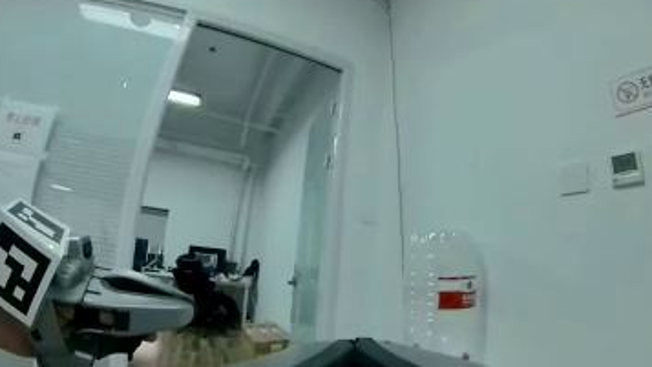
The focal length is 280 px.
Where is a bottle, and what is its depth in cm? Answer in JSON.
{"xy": [444, 263], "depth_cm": 83.5}
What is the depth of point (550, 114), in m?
0.777
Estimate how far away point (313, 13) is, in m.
1.554
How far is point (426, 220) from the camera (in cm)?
122.1
